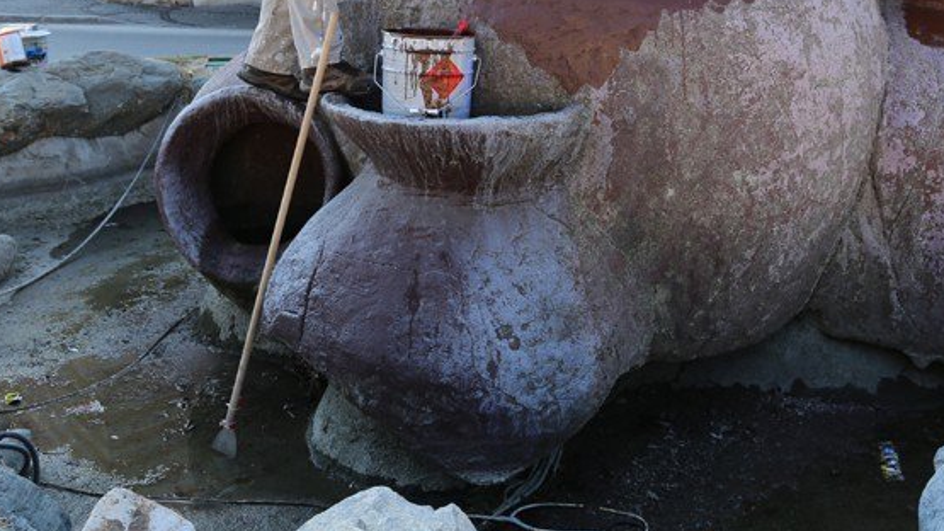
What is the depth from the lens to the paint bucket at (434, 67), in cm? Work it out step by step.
Edges: (376, 70), (479, 70)
Physical span across the view ≈ 30.9 cm
Span in pixels = 479 - 376 = 103 px
Focal length ≈ 1190 px
Depth = focal length * physical span / span in pixels = 1190 * 30.9 / 103 = 357.0 cm
